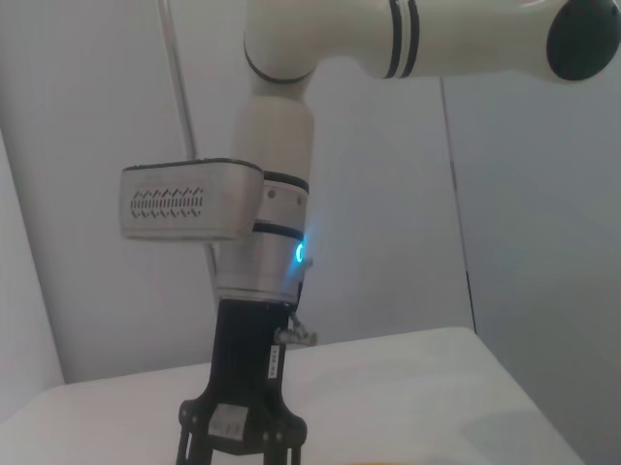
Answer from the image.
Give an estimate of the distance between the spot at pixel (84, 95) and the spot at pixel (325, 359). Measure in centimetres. 49.3 cm
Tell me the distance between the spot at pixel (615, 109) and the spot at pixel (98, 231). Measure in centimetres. 66.9 cm
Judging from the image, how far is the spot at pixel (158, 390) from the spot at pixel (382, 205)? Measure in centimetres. 40.3 cm
